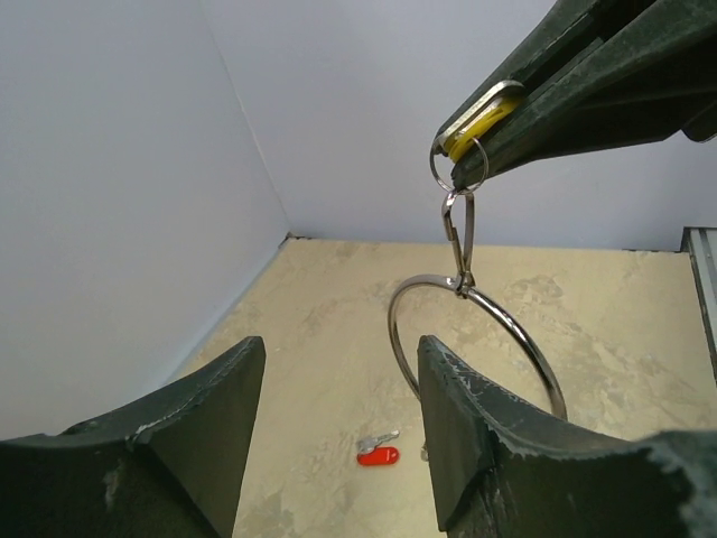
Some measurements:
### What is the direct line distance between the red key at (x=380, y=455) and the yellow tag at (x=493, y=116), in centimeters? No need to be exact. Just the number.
46

